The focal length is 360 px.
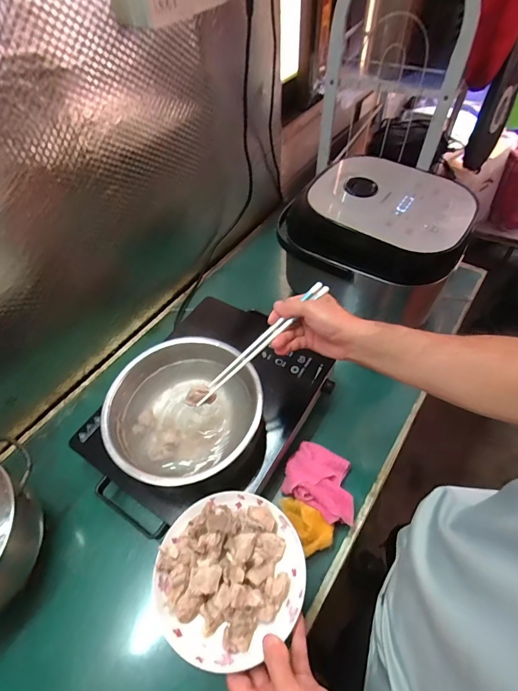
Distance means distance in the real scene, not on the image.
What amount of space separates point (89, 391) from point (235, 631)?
21.01 inches

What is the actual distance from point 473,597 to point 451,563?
0.138ft

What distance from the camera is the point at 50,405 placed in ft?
2.379

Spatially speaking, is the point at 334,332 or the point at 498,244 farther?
the point at 498,244

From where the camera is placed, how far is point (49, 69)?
480 millimetres

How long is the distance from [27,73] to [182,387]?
47.9cm

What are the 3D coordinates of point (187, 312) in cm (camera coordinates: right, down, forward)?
(-17.5, -8.0, 88.2)

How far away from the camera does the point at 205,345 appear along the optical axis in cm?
60.6

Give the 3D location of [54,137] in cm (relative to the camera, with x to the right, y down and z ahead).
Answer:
(-29.6, -30.1, 52.1)

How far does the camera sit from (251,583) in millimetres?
419

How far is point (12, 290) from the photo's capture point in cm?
57.4

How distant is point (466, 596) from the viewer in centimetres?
26.7

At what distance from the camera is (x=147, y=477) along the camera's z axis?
0.484 m

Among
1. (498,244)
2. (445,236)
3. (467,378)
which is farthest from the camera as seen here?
(498,244)

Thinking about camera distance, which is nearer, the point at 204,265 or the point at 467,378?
the point at 467,378

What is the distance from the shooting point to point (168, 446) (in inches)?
21.72

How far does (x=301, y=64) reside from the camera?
42.05 inches

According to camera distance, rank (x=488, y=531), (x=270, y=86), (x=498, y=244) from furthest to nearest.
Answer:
(x=498, y=244) > (x=270, y=86) > (x=488, y=531)

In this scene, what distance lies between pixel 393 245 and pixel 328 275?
0.137 meters

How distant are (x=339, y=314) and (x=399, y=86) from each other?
77.0cm

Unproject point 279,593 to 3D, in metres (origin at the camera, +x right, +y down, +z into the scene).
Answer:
(0.024, 0.280, 0.407)

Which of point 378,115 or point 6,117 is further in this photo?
point 378,115

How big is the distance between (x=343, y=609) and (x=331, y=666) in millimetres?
146
